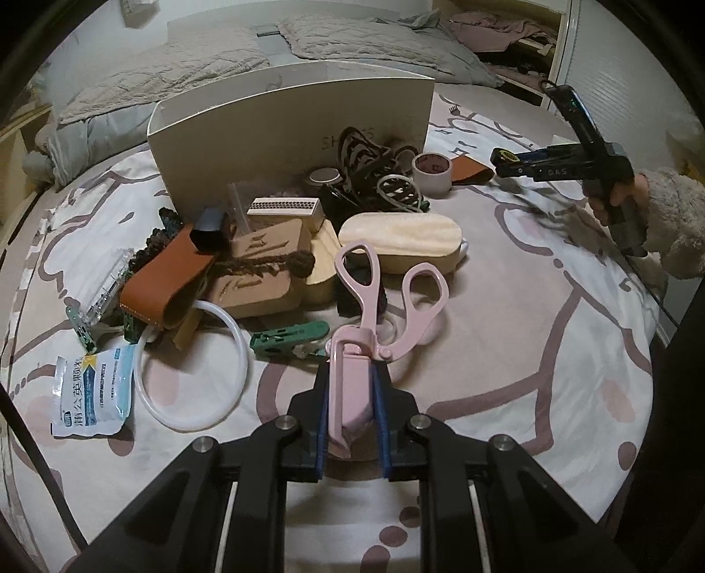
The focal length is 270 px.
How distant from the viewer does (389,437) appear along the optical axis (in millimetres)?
72

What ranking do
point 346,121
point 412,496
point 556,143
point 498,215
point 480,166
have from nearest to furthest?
point 412,496 < point 346,121 < point 498,215 < point 480,166 < point 556,143

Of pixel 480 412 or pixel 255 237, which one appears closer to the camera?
pixel 480 412

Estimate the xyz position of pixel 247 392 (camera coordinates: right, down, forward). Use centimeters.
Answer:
(-5.8, 5.1, 14.0)

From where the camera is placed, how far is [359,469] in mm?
115

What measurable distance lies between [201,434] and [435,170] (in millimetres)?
320

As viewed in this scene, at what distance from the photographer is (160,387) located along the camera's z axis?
0.441 ft

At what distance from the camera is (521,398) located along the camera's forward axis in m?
0.132

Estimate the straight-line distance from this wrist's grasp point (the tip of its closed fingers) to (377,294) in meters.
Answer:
0.044

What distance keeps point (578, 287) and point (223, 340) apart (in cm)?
29.9

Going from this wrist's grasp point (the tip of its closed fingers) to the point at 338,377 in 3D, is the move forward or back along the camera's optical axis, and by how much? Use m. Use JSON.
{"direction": "back", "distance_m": 0.030}

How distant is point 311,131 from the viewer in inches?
8.23

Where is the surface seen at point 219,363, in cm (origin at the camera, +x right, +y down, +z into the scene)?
(-8.0, 3.8, 15.0)

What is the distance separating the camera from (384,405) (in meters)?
0.086

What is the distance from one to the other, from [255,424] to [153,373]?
8.2 cm

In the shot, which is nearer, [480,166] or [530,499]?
[530,499]

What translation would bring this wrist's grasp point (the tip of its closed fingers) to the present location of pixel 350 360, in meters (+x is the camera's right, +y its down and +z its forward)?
(0.001, -0.011, -0.023)

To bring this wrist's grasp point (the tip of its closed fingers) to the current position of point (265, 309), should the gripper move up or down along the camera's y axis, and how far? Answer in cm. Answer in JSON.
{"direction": "up", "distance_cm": 3.1}

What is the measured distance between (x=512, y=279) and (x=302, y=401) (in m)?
0.188

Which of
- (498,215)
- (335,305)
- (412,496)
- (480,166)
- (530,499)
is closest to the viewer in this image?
(530,499)

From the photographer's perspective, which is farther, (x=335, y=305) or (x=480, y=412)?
(x=335, y=305)

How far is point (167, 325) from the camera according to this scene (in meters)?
0.129

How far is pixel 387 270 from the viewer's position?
18.5 cm

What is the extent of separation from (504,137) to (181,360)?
0.637 meters

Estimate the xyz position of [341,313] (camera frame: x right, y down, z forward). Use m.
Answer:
(-0.006, 0.007, 0.173)

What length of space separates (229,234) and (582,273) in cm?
32.0

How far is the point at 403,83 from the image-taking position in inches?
8.29
